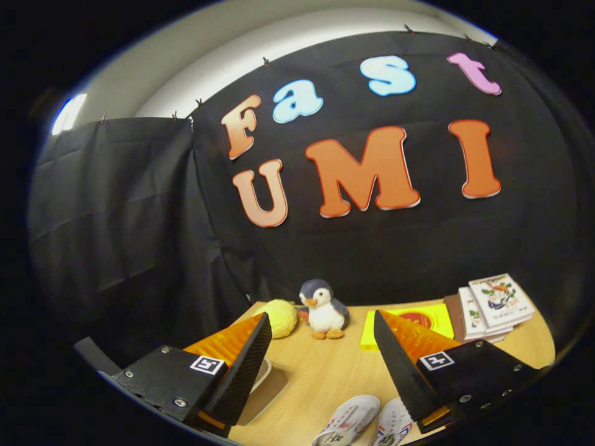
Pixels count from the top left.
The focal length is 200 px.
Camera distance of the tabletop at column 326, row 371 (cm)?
39.2 cm
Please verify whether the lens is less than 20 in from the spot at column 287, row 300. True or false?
false
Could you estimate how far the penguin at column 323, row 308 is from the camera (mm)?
557 mm
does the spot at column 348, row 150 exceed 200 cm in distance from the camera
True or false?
false
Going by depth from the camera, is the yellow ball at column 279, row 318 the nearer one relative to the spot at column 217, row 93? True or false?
true
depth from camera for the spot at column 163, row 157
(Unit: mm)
1027 mm
